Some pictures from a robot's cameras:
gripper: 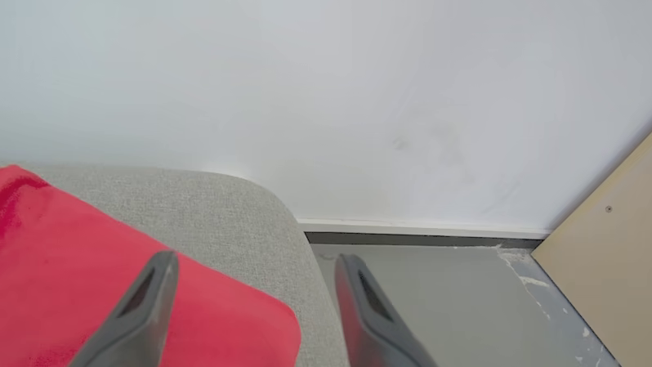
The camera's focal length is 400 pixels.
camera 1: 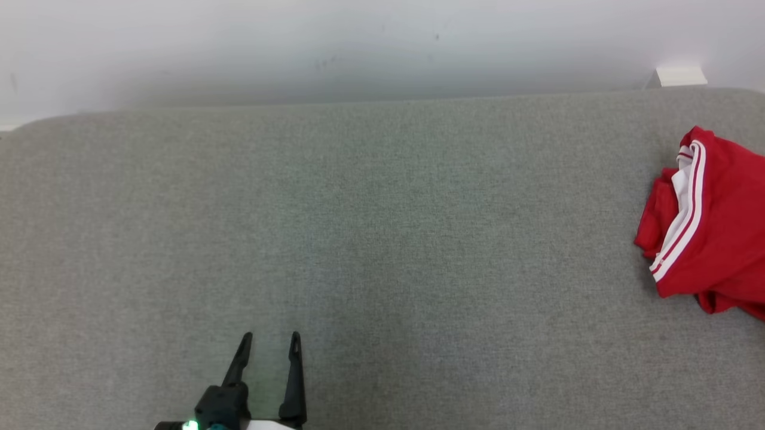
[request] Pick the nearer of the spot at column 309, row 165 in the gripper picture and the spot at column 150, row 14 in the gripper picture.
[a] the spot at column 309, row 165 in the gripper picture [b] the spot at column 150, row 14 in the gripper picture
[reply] [b] the spot at column 150, row 14 in the gripper picture
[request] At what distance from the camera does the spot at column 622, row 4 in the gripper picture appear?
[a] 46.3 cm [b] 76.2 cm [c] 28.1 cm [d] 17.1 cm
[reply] [b] 76.2 cm
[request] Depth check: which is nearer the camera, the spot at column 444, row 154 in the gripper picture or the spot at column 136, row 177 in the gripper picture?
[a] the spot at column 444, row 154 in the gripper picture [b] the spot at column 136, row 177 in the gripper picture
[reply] [b] the spot at column 136, row 177 in the gripper picture
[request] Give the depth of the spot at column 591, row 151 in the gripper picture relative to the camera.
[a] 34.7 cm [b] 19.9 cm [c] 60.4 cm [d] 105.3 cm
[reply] [d] 105.3 cm
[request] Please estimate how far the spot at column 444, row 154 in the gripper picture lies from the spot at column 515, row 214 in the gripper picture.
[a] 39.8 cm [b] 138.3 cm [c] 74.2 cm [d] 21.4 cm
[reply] [a] 39.8 cm
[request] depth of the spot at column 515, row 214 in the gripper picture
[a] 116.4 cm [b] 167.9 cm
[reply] [a] 116.4 cm
